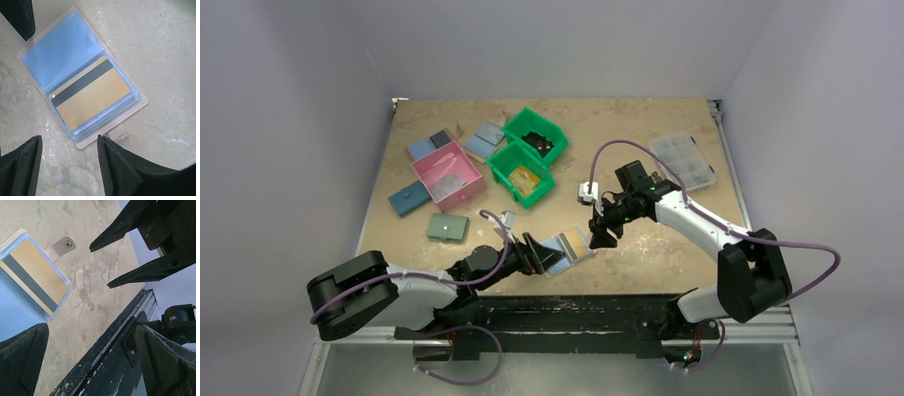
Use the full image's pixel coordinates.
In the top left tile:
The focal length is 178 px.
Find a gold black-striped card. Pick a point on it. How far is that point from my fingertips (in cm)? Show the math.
Where the fingertips would meet: pixel (69, 143), depth ≈ 14.6 cm
Gold black-striped card: pixel (94, 98), depth ≈ 21.0 cm
Ahead = object depth - fingertip depth = 21.0 - 14.6 = 6.4 cm
Right of the fingertips ≈ 2.8 cm
Down from the fingertips ≈ -3.8 cm
Total distance = sqrt(ahead^2 + right^2 + down^2) = sqrt(6.4^2 + 2.8^2 + (-3.8)^2) = 8.0 cm
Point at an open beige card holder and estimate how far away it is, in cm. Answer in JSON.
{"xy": [81, 79], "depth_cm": 21.7}
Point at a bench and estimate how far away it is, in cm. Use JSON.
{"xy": [182, 61], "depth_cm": 20.8}
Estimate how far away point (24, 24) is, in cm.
17.5
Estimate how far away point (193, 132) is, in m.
0.202
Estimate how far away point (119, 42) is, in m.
0.225
